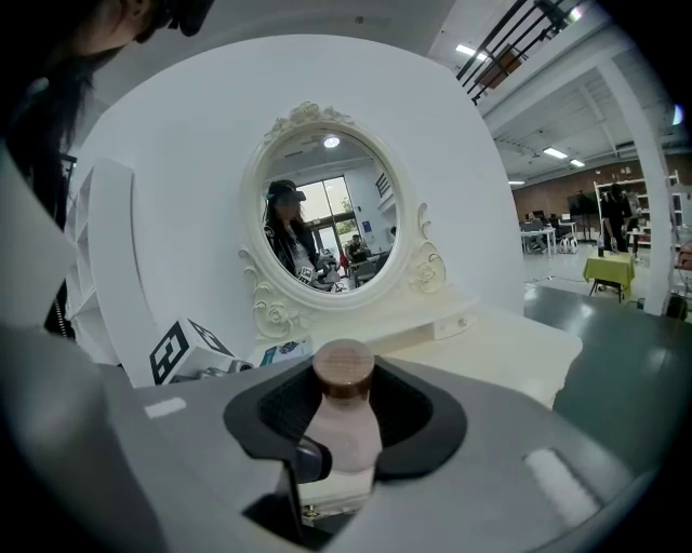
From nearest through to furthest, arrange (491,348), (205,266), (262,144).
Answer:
(491,348) → (262,144) → (205,266)

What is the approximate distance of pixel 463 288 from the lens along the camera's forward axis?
533 mm

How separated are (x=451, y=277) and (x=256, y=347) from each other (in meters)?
0.709

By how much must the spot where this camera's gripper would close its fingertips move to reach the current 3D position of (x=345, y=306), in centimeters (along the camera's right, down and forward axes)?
(0.3, 4.2, 38.6)

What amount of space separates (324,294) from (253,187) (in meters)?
0.401

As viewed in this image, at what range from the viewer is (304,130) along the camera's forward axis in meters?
0.422

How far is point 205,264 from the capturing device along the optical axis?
0.477 metres

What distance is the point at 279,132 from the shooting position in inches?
15.74

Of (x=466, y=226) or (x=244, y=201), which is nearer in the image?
(x=244, y=201)

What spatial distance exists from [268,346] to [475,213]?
0.879 m

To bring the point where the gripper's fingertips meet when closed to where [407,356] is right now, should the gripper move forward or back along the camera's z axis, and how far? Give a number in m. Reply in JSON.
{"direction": "forward", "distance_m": 0.302}

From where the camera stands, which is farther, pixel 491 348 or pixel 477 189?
pixel 477 189

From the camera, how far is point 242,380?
0.061 metres

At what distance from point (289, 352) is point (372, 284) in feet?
1.037

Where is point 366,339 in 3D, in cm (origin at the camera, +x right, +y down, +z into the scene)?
(4.9, 16.5, 40.1)

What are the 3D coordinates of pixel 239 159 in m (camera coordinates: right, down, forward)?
(-0.366, -0.397, 0.430)

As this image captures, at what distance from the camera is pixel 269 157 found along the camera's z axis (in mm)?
430

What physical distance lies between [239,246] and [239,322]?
0.863 ft

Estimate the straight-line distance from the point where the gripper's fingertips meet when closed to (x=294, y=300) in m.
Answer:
0.406

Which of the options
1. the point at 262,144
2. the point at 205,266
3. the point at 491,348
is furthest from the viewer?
the point at 205,266

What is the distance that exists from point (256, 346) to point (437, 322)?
0.571 meters

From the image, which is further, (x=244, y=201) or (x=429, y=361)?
(x=244, y=201)

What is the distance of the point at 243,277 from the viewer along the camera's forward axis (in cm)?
48.3

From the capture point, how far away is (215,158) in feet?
1.394

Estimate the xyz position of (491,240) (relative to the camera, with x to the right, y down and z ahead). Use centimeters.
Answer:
(59.4, -14.4, 53.6)

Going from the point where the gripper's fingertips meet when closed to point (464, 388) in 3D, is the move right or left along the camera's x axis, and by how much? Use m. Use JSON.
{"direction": "right", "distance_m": 0.058}

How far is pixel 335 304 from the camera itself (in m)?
0.489
